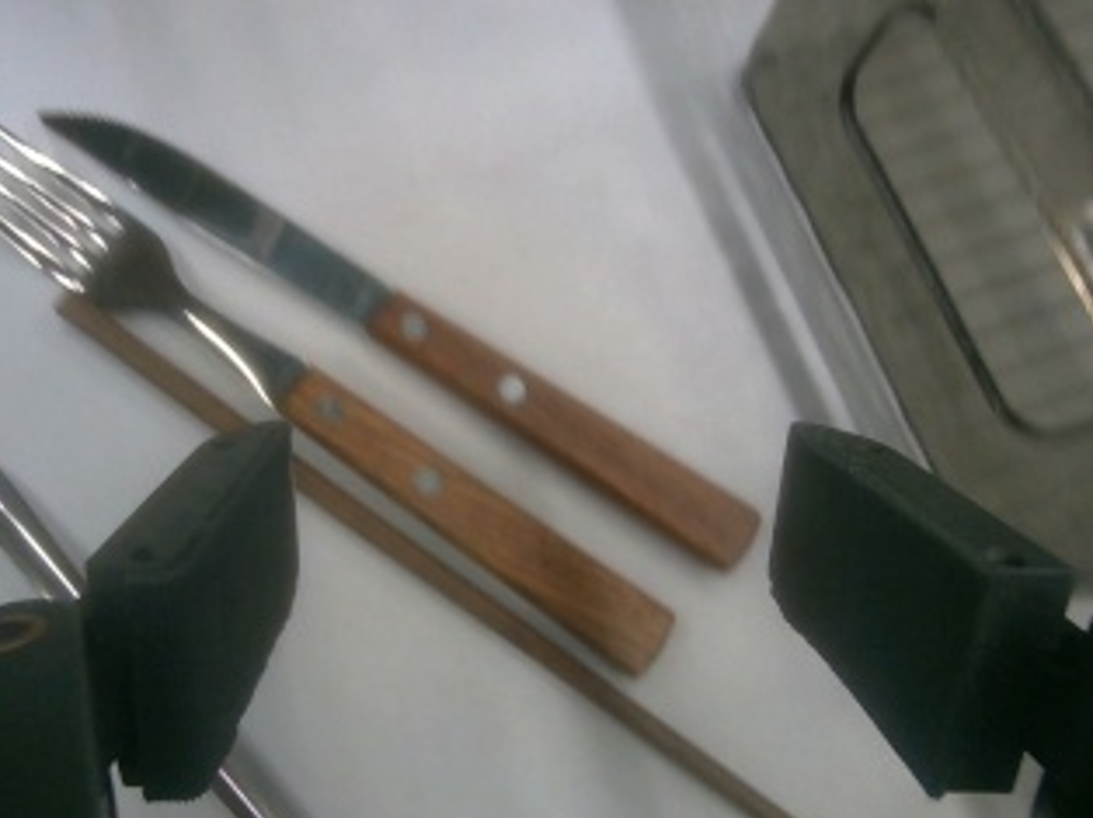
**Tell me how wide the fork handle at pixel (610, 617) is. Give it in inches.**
0.6 inches.

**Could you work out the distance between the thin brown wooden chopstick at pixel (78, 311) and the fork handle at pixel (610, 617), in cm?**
14.5 centimetres.

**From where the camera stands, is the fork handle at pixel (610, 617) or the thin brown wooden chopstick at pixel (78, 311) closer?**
The fork handle.

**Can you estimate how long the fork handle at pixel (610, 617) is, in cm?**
9.7 centimetres.

